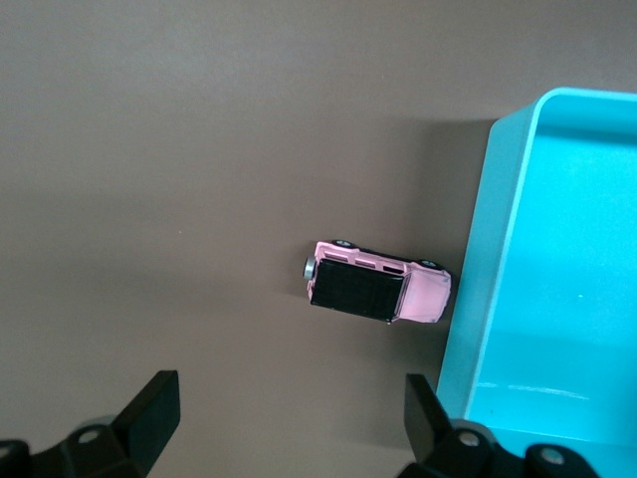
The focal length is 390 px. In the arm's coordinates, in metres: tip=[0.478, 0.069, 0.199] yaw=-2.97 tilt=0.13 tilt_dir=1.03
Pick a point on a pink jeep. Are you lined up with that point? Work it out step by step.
Pink jeep: at (352, 279)
Where the gripper would land: (321, 274)
Gap right in the picture ≈ 0.026 m
Gap up in the picture ≈ -0.003 m
Picture right, in the arm's axes = (cos(yaw), sin(yaw)) = (cos(-2.97), sin(-2.97)) = (-0.985, -0.171)
Picture up, in the arm's axes = (-sin(yaw), cos(yaw)) = (0.171, -0.985)
Move = gap right × picture right + gap up × picture up = 0.026 × (-0.985, -0.171) + (-0.003) × (0.171, -0.985) = (-0.026, -0.001) m
Goal = tip + move = (0.478, 0.069) + (-0.026, -0.001) = (0.452, 0.068) m
Distance to move = √((-0.026)² + (-0.001)²) = 0.026 m
Lined up (within 0.02 m)? 0.026 ≥ 0.02, so no
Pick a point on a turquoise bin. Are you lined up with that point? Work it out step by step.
Turquoise bin: at (540, 363)
Where the gripper would land: (321, 274)
Gap right in the picture ≈ 0.206 m
Gap up in the picture ≈ -0.103 m
Picture right, in the arm's axes = (cos(yaw), sin(yaw)) = (cos(-2.97), sin(-2.97)) = (-0.985, -0.171)
Picture up, in the arm's axes = (-sin(yaw), cos(yaw)) = (0.171, -0.985)
Move = gap right × picture right + gap up × picture up = 0.206 × (-0.985, -0.171) + (-0.103) × (0.171, -0.985) = (-0.221, 0.066) m
Goal = tip + move = (0.478, 0.069) + (-0.221, 0.066) = (0.257, 0.135) m
Distance to move = √((-0.221)² + 0.066²) = 0.231 m
Lined up (within 0.02 m)? 0.231 ≥ 0.02, so no
